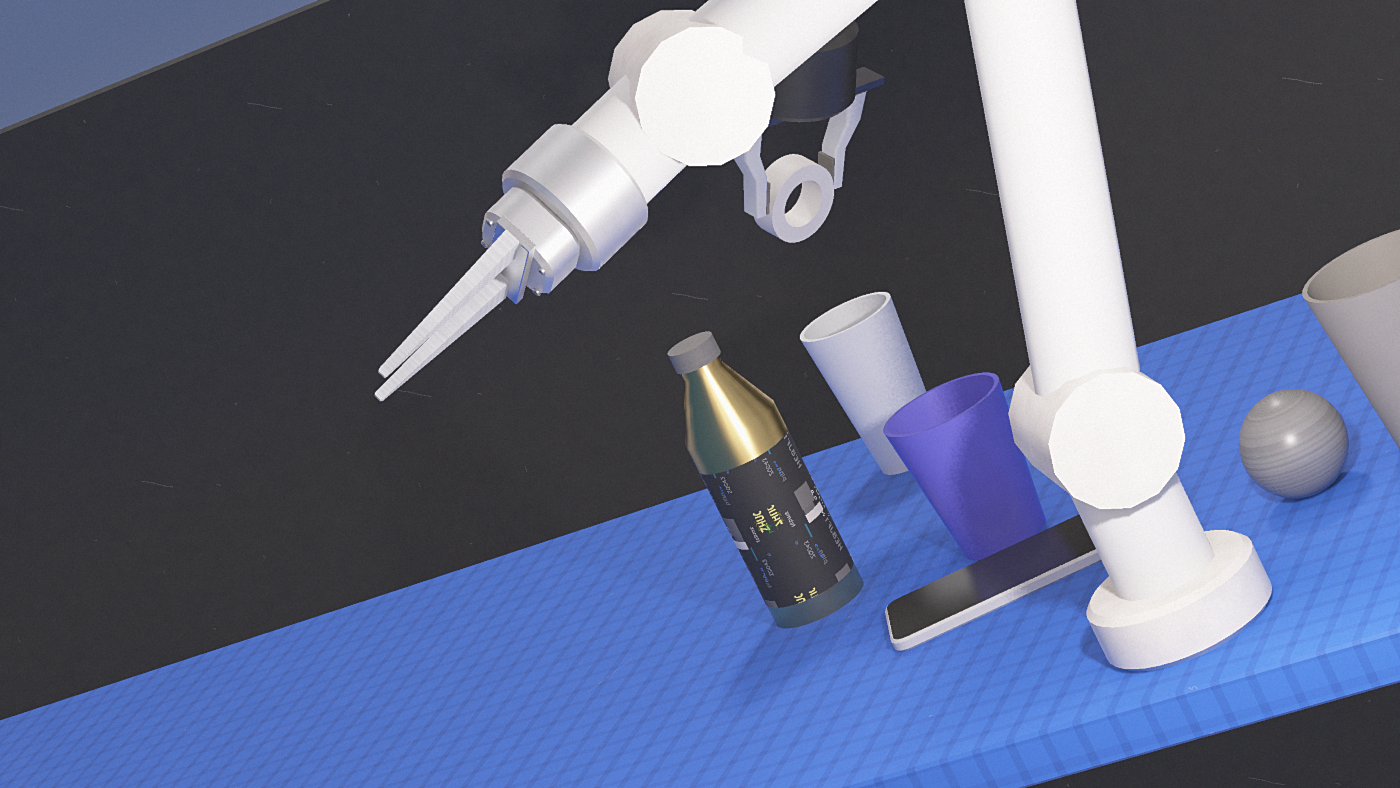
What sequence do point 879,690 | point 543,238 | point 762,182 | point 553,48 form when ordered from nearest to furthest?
point 543,238
point 879,690
point 762,182
point 553,48

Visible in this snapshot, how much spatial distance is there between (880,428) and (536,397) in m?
0.615

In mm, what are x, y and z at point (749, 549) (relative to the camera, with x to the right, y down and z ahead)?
(31, 96, 2765)

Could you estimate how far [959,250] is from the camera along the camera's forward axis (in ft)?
10.942

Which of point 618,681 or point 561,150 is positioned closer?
point 561,150

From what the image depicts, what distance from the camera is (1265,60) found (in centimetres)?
319.2

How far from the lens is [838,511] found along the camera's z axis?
294.6 cm

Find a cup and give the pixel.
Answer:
[866,368]

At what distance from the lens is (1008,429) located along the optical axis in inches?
106.82

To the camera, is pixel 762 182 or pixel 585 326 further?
pixel 585 326

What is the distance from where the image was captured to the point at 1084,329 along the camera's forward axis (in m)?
2.399

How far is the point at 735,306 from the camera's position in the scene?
3.417 meters

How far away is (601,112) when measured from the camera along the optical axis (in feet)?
7.866

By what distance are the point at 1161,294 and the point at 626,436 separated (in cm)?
45.8

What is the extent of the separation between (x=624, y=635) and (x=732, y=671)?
17.5 centimetres

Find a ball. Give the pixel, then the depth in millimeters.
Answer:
[1293,443], 2539 millimeters

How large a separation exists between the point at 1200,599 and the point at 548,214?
0.410 meters

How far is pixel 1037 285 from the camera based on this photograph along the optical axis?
2.400 m

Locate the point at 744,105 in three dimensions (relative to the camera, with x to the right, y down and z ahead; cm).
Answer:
(2.4, -15.5, 239.7)
